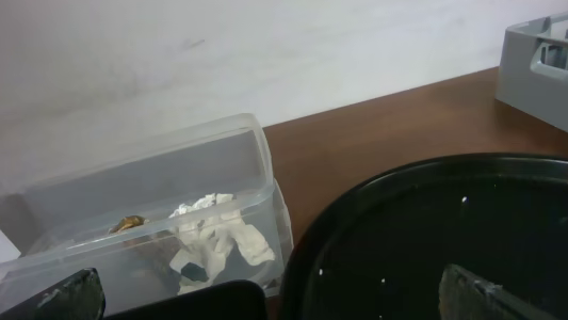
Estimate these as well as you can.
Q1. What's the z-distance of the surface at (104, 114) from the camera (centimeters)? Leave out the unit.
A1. 57.9

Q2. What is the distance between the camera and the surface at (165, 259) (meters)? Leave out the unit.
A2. 0.265

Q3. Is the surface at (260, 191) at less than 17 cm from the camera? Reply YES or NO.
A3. NO

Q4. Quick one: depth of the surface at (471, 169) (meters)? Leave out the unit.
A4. 0.384

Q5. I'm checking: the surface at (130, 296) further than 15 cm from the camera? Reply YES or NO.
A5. YES

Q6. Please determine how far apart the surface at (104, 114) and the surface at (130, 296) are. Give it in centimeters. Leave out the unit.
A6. 39.9

